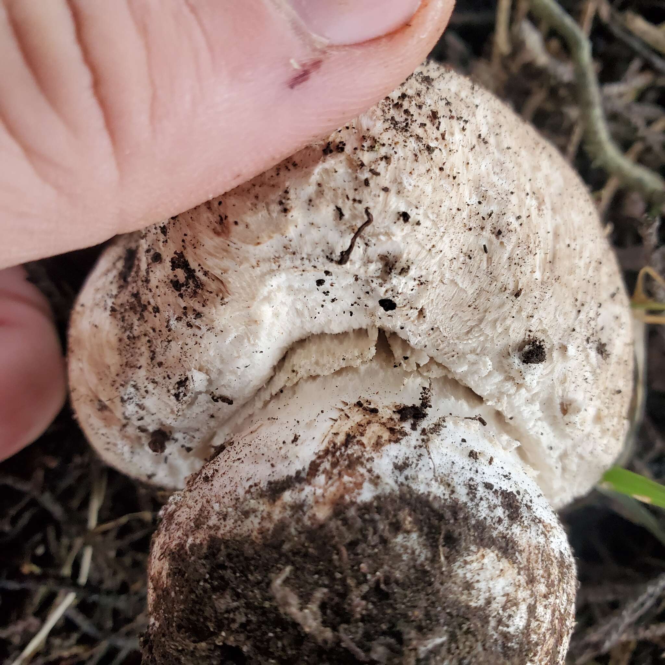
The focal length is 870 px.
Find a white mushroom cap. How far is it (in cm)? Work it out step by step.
Position in the image: (405, 272)
Opposite edges: (74, 332), (612, 257)
Size in the image = √((612 − 74)² + (332 − 257)²) = 543 px
True size ≈ 6.2 cm
Depth = focal length × true size / size in the image = 870 × 6.2 / 543 = 9.9 cm
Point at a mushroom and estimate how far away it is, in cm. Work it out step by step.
Position in the image: (367, 390)
Opposite edges: (232, 660), (502, 106)
Size in the image = √((502 − 232)² + (660 − 106)²) = 616 px
True size ≈ 6.8 cm
Depth = focal length × true size / size in the image = 870 × 6.8 / 616 = 9.6 cm
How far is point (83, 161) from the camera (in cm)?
8.4
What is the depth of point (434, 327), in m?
0.097
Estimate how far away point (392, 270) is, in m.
0.092
